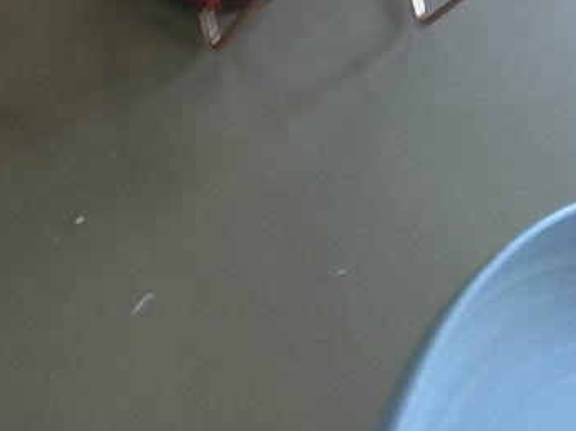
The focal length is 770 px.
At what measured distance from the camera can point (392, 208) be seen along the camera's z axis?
27.8 centimetres

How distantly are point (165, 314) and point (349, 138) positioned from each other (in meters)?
0.091

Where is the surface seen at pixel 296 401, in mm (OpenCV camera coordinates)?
(3, 62, 252)

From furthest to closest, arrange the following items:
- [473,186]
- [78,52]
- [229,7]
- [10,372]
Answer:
[473,186]
[229,7]
[78,52]
[10,372]

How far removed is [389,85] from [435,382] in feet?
0.429

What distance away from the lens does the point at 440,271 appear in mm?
281

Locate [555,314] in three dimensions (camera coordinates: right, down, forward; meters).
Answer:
(0.074, 0.028, 0.215)

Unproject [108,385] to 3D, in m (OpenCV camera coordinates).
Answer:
(-0.055, 0.052, 0.233)

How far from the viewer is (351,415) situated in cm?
25.8

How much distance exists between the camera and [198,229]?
9.89 inches

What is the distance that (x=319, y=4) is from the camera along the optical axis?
281mm

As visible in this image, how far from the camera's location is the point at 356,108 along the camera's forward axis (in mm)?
279

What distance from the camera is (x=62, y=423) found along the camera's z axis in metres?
0.226

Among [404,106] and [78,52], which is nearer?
[78,52]

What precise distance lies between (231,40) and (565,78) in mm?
140

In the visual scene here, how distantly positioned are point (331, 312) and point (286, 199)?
0.041 m

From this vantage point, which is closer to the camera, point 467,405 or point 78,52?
point 467,405

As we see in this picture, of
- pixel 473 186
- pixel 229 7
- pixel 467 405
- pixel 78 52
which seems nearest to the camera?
pixel 467 405

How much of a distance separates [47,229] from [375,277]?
112 mm

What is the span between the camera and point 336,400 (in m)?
0.258

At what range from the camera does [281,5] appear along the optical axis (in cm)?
27.6

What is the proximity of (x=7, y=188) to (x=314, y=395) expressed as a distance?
0.387 feet

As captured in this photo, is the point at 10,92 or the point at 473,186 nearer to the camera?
the point at 10,92
